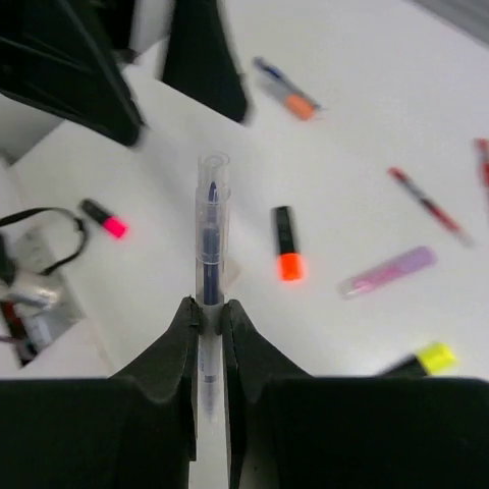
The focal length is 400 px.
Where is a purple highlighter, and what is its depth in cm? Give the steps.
Location: (417, 259)
Edges: (340, 292), (432, 252)
Size in the image = √((432 − 340)² + (292 − 252)²) = 100 px
Actual size ≈ 12.0 cm
Depth = focal length × actual size / size in the image = 400 × 12.0 / 100 = 48.0 cm
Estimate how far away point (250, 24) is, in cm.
69.3
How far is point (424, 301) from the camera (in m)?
0.47
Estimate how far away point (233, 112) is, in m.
0.24
